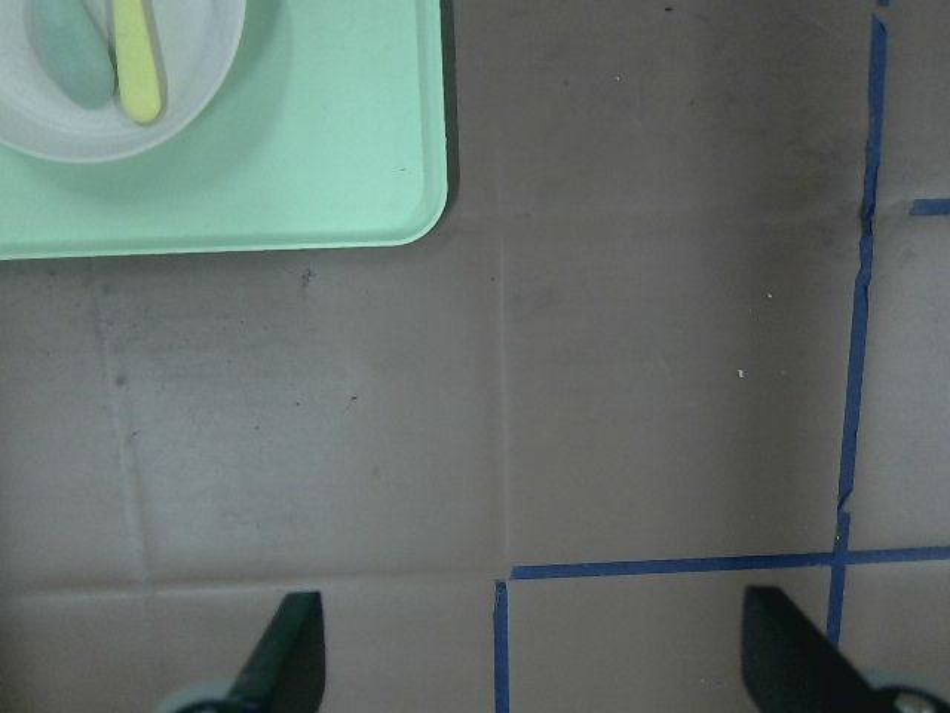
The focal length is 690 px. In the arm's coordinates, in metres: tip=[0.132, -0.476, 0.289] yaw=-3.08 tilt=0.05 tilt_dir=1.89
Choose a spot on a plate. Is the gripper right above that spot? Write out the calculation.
Plate: at (196, 30)
Where the gripper would land: (492, 383)
Error right in the image ≈ -0.169 m
Error up in the image ≈ 0.213 m
Image right, in the arm's axes = (cos(yaw), sin(yaw)) = (cos(-3.08), sin(-3.08)) = (-0.998, -0.062)
Image up, in the arm's axes = (-sin(yaw), cos(yaw)) = (0.062, -0.998)
Move = error right × image right + error up × image up = -0.169 × (-0.998, -0.062) + 0.213 × (0.062, -0.998) = (0.182, -0.202) m
New position = tip + move = (0.132, -0.476) + (0.182, -0.202) = (0.314, -0.678) m
Distance to move = √(0.182² + (-0.202)²) = 0.272 m
Lined up (within 0.02 m)? 0.272 ≥ 0.02, so no
